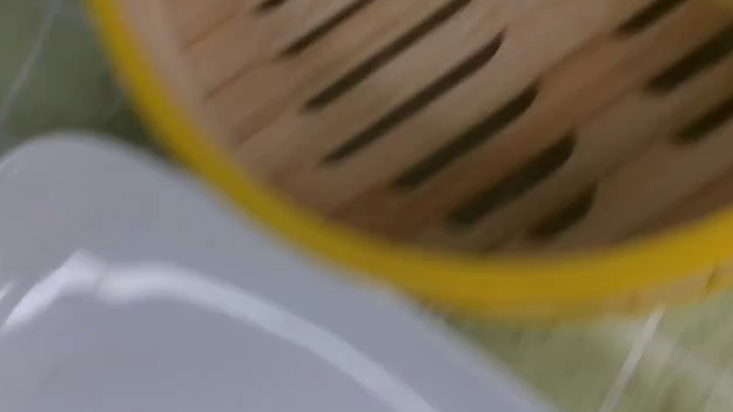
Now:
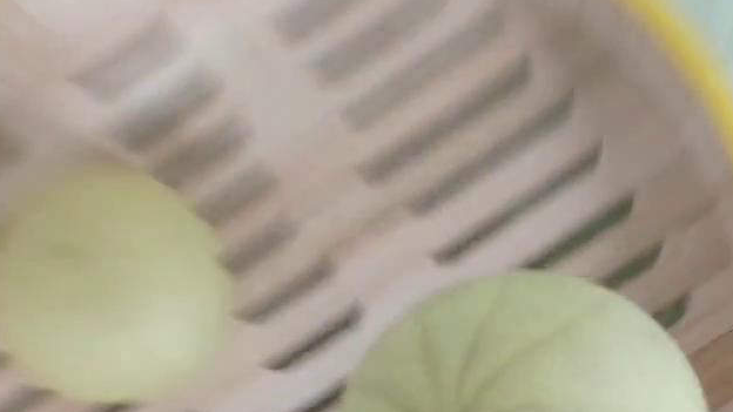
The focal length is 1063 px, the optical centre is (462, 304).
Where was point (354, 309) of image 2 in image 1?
out of view
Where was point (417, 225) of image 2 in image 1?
out of view
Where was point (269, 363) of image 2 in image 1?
out of view
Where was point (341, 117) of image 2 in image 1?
out of view
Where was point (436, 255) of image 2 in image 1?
out of view
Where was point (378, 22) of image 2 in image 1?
out of view
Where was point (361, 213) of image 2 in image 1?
out of view
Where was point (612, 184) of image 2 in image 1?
out of view
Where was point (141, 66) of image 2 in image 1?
out of view
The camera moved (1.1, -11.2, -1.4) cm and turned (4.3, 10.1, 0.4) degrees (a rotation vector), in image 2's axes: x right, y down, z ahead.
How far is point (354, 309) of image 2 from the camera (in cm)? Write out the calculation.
In image 1: out of view, so can't triangulate
Depth by eye ≈ 27.7 cm
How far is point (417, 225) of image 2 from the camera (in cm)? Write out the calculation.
In image 1: out of view, so can't triangulate
Depth by eye ≈ 27.6 cm
